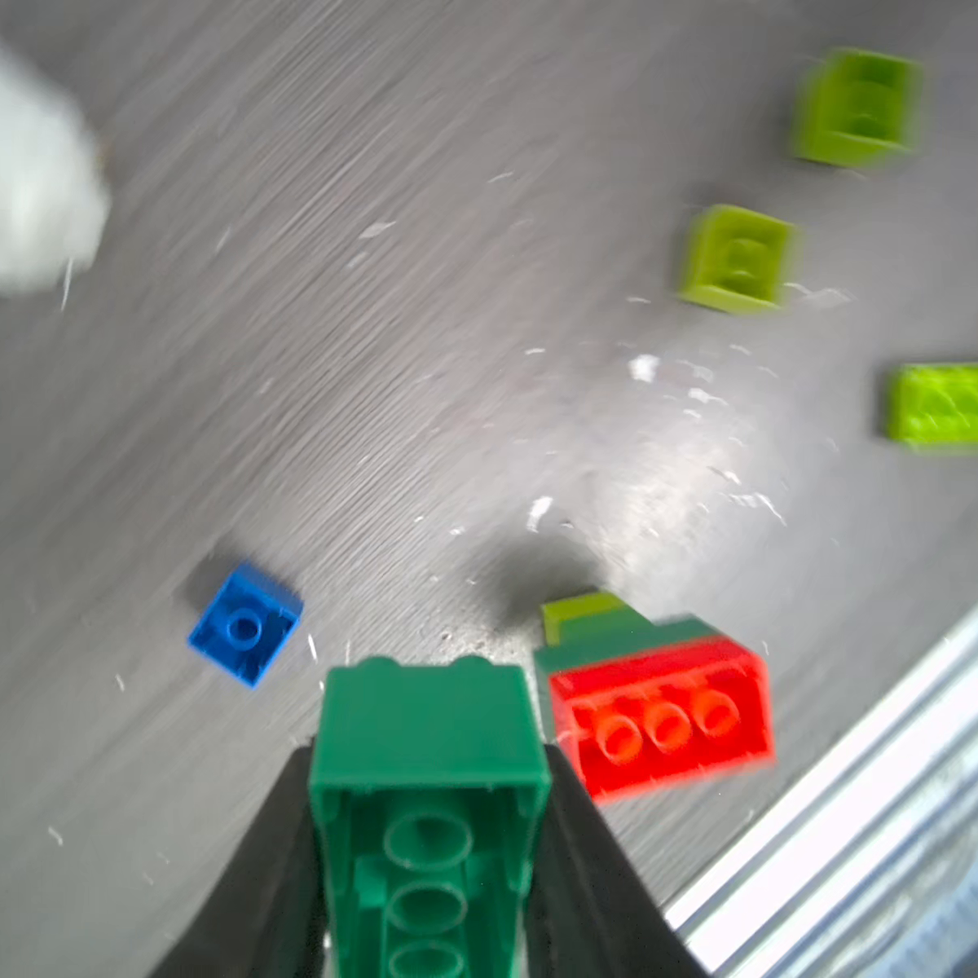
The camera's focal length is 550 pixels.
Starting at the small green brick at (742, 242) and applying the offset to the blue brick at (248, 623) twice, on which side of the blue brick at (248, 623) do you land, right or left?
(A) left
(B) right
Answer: A
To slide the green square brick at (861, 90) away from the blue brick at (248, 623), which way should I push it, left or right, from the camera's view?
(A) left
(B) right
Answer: B
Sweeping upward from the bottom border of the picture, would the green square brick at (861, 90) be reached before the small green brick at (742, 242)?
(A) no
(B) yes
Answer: A
